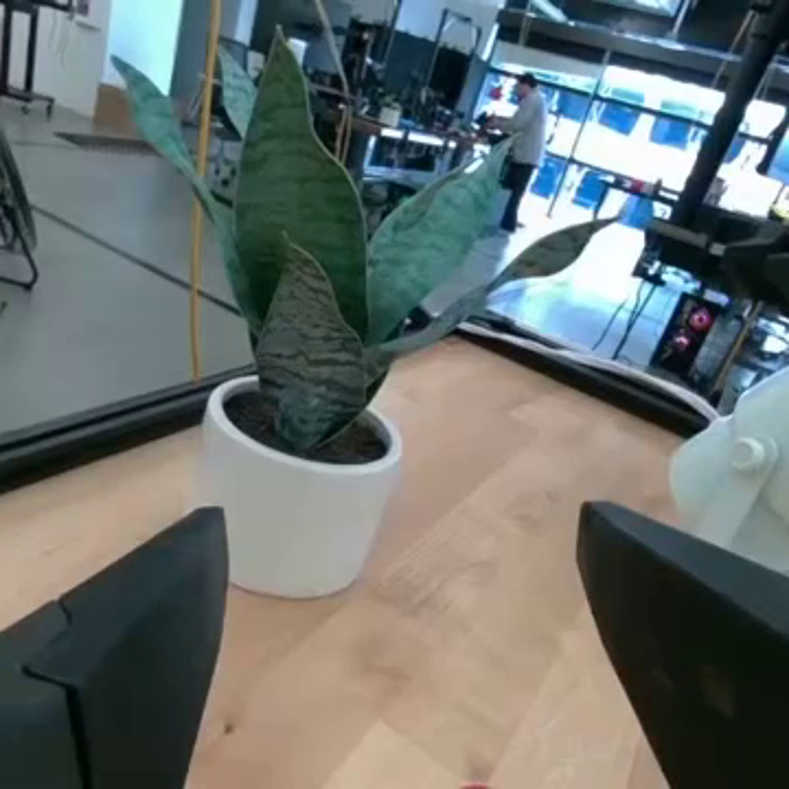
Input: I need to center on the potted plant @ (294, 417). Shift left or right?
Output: left
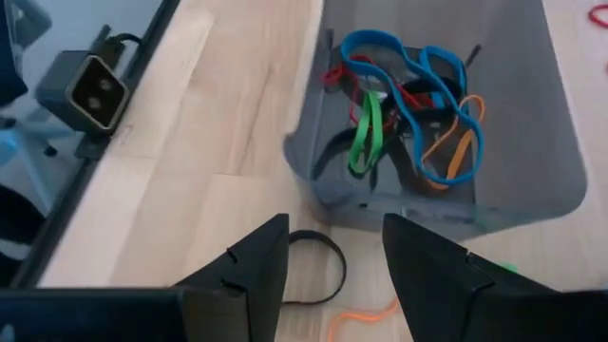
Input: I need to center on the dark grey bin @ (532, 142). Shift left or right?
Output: right
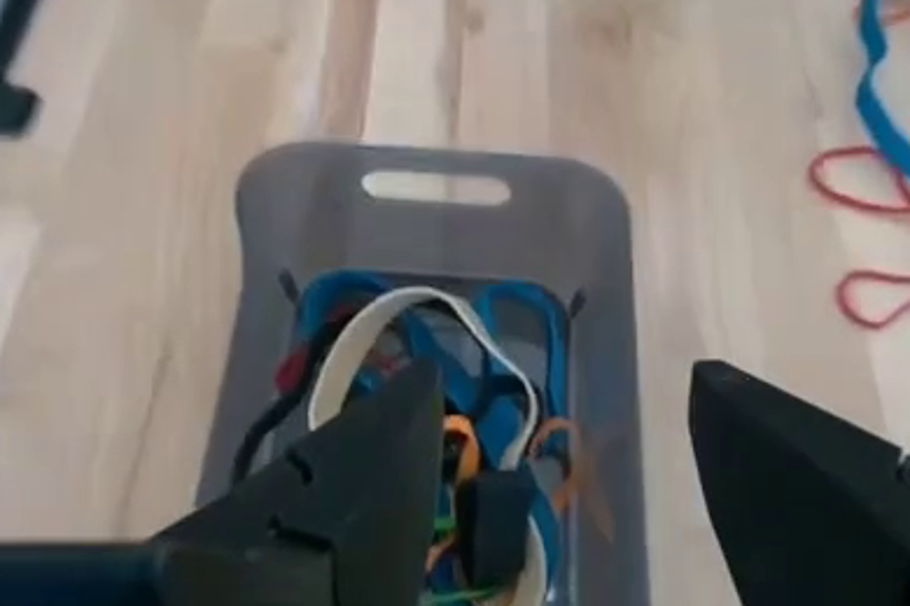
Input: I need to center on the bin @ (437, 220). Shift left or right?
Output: left
